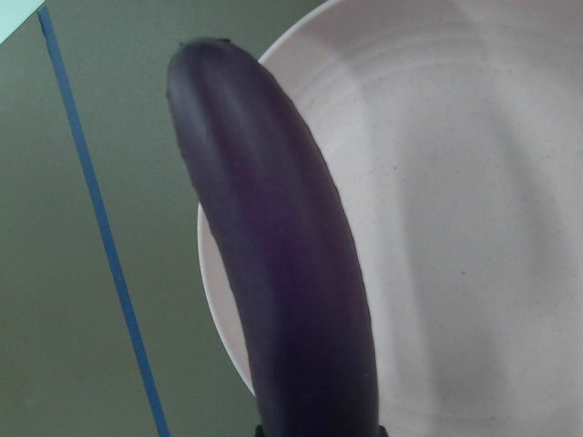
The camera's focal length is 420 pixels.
Need depth of the surface at (90, 147) from the camera. Answer in cm.
Answer: Approximately 27.5 cm
Need depth of the surface at (528, 66) from the camera. Answer in cm.
Answer: Approximately 14.9 cm
Need depth of the surface at (105, 269) from the camera. Answer in cm.
Answer: Approximately 28.3 cm
Need depth of the surface at (6, 37) from the camera. Answer in cm.
Answer: Approximately 30.6 cm
Need depth of the surface at (458, 38) from the camera. Answer in cm.
Answer: Approximately 15.7 cm
Need depth of the surface at (331, 325) from the camera. Answer in cm.
Answer: Approximately 10.0 cm
Can you tell how far the surface at (257, 298) is from the camera? Answer in cm.
Answer: Approximately 10.1 cm
How far does the surface at (105, 269) sit from the surface at (331, 325)? Answer in cm.
Answer: Approximately 22.7 cm
